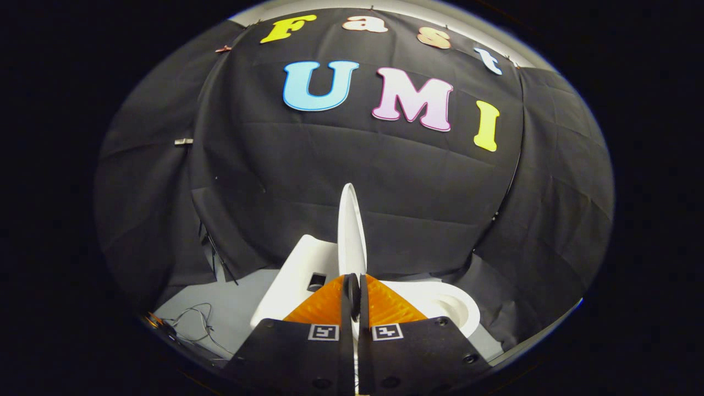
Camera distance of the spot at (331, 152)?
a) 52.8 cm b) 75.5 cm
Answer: b)
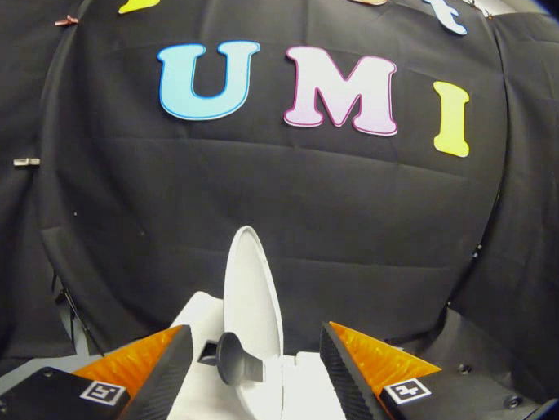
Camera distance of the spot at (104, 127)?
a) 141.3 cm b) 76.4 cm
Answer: b)
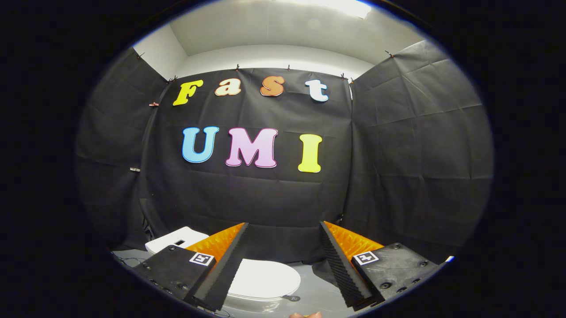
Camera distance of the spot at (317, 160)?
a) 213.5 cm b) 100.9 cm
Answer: b)
